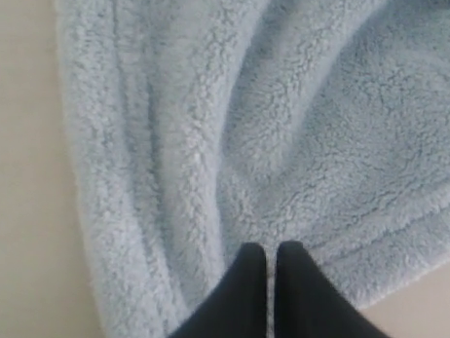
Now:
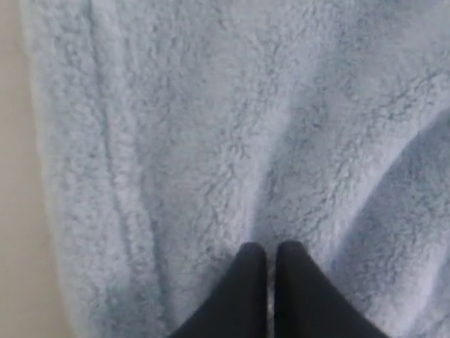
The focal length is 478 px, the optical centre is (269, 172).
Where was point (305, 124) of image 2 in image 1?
out of view
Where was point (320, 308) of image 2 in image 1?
on the gripper
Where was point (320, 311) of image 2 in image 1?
on the gripper
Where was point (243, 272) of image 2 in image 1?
on the gripper
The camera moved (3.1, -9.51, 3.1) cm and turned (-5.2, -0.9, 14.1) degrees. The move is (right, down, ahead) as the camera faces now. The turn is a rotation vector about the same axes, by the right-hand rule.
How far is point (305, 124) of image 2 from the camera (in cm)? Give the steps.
Same point in image 1: out of view, so can't triangulate
Depth ≈ 12.8 cm
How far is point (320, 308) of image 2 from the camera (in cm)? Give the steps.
Same point in image 1: it moves with the camera, so can't triangulate
Depth ≈ 8.3 cm
